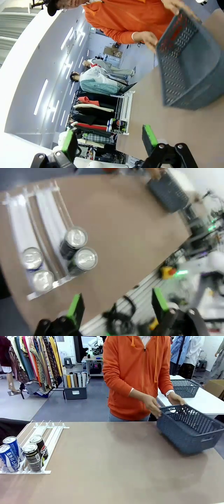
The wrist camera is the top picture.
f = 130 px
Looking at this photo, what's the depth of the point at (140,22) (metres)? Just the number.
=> 0.665
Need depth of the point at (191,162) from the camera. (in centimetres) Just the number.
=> 7.3
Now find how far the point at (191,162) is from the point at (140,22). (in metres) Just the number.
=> 0.745
